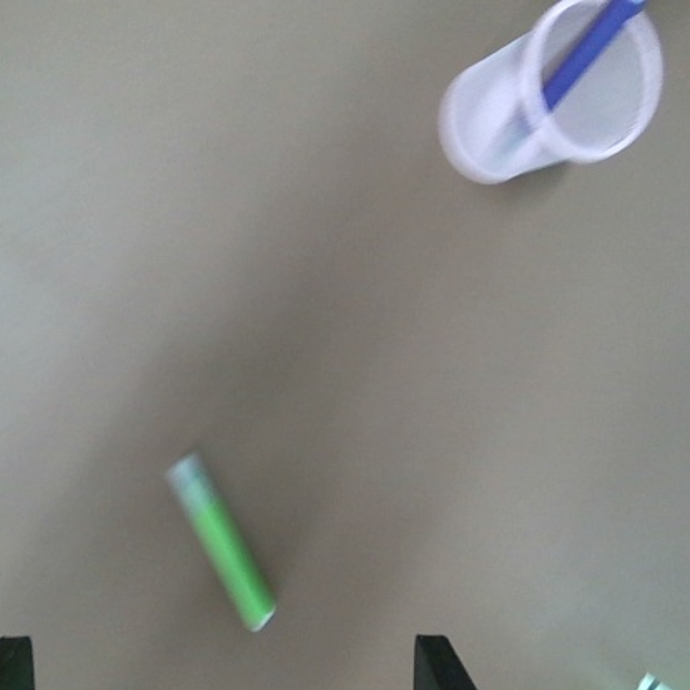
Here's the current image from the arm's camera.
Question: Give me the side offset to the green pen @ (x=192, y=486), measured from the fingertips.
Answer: Left: 1.6 inches

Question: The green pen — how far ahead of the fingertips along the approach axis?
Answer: Approx. 10.4 inches

